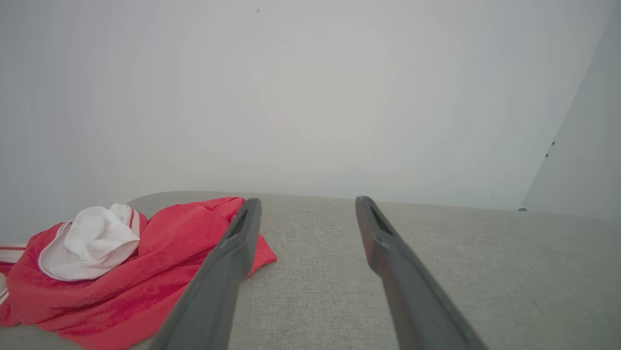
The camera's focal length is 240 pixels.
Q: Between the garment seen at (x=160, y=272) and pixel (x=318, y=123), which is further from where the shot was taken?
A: pixel (x=318, y=123)
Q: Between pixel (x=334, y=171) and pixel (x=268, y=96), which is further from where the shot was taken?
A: pixel (x=334, y=171)
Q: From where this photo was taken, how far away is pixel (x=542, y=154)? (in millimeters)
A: 632
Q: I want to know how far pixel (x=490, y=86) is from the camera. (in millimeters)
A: 552
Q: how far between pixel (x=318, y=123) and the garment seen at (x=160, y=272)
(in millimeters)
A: 432
